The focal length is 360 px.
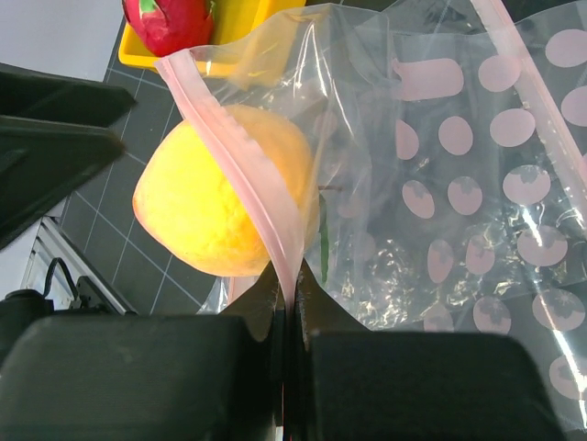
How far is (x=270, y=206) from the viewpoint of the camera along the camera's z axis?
10.7 cm

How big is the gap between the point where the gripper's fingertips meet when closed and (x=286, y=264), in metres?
0.043

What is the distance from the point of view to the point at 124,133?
542 mm

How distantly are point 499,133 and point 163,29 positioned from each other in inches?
13.74

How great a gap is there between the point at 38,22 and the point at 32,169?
22.06 inches

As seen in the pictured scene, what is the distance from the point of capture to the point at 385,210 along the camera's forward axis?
0.292 meters

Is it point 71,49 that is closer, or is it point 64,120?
point 64,120

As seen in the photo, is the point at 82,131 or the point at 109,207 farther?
the point at 109,207

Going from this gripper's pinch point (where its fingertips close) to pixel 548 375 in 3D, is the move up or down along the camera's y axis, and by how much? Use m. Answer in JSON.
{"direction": "down", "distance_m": 0.079}

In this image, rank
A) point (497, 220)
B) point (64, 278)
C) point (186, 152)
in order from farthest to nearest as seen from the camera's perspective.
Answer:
1. point (64, 278)
2. point (497, 220)
3. point (186, 152)

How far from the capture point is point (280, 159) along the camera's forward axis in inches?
5.20

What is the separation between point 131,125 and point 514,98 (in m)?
0.491

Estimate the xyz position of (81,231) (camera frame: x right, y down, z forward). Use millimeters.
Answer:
(-352, 20, 587)

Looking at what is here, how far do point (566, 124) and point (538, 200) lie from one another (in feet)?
0.168

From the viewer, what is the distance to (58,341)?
0.033m

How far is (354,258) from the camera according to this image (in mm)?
301

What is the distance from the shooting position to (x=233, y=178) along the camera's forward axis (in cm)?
10.9

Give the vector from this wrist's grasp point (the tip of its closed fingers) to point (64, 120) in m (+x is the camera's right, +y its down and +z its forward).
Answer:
(-0.118, -0.070, 0.036)

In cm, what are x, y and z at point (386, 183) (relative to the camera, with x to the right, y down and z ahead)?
(7.5, -3.0, 29.4)

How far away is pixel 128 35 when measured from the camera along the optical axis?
446 mm

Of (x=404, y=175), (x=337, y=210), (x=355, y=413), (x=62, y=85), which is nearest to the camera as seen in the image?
(x=355, y=413)

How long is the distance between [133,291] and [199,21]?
0.349 metres

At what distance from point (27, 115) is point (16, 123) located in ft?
0.163

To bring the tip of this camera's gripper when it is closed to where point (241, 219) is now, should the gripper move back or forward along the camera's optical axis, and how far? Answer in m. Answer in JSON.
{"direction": "back", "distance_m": 0.019}

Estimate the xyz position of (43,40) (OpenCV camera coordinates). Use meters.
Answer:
(-0.393, -0.280, 0.556)

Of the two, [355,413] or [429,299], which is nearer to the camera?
[355,413]

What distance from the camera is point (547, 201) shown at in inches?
9.10
